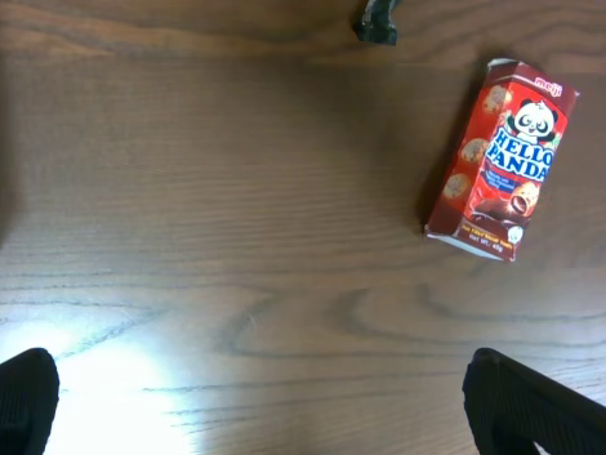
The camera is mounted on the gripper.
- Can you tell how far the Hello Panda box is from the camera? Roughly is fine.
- 32 cm
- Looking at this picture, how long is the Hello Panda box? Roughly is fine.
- 14 cm
